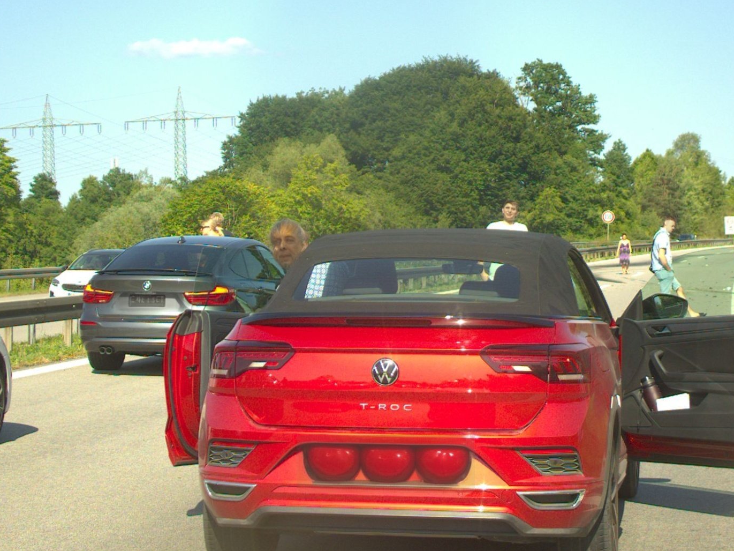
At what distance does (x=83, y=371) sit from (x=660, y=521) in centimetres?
1092

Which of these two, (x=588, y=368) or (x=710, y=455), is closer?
(x=588, y=368)

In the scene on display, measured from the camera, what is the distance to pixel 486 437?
7.32 metres

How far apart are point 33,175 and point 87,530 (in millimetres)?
67861

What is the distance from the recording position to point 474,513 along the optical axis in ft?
23.9

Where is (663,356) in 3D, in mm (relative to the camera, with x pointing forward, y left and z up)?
(9635, -1554, -418)

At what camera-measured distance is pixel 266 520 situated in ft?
24.5

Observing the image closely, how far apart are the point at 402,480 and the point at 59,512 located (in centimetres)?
322

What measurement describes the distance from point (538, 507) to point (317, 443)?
0.91 meters

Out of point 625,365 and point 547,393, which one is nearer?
point 547,393

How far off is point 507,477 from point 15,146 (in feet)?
233

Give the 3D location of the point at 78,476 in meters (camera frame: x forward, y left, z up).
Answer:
(11.43, 1.80, -1.24)

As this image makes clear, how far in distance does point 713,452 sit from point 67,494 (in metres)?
3.71

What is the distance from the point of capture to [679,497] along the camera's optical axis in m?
10.6

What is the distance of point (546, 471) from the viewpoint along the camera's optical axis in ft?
23.8

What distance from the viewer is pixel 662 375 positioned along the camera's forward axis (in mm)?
9725

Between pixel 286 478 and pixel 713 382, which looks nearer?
pixel 286 478

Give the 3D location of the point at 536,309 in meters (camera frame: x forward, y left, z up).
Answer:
(7.56, -0.70, -0.14)

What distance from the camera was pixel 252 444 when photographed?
7.49m

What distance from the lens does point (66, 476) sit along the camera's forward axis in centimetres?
1143

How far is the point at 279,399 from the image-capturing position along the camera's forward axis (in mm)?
7462
